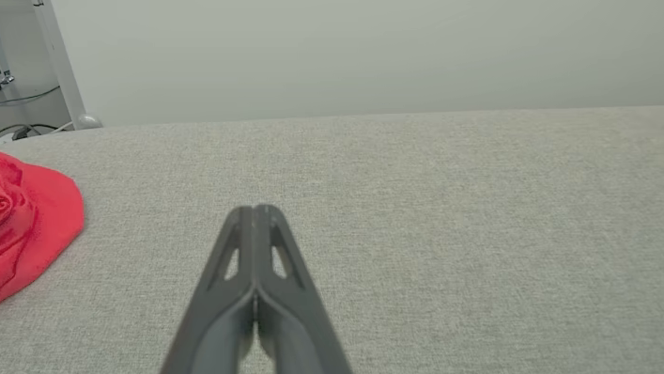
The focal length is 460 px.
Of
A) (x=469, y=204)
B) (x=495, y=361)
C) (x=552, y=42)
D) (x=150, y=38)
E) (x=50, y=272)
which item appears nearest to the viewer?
(x=495, y=361)

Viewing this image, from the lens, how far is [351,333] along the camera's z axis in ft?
0.85

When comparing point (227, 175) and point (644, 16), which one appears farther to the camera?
point (644, 16)

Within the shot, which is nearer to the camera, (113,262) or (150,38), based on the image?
(113,262)

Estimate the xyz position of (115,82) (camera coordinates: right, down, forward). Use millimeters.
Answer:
(-338, -167, 666)

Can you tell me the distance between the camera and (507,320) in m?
0.27

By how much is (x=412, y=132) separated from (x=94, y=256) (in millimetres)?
299

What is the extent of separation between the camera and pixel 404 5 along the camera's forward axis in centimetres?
63.1

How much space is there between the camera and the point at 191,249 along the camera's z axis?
0.987ft

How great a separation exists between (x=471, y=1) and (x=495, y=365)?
20.35 inches

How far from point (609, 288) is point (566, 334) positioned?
4.8 cm

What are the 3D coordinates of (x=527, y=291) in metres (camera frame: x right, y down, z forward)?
(0.111, 0.061, 0.290)

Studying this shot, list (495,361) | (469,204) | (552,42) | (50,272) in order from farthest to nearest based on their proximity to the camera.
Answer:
(552,42), (469,204), (50,272), (495,361)

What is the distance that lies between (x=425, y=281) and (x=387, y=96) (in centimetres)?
46.4

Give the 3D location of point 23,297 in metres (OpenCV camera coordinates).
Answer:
(-0.198, 0.072, 0.261)

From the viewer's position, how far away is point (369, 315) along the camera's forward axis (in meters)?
0.27

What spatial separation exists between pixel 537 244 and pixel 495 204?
0.04 m

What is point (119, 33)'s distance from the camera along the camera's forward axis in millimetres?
619

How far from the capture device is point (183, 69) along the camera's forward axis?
0.66 meters

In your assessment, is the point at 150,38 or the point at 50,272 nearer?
the point at 50,272

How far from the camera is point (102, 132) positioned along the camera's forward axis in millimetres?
454

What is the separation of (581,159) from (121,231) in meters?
0.37

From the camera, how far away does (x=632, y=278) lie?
30.4 centimetres
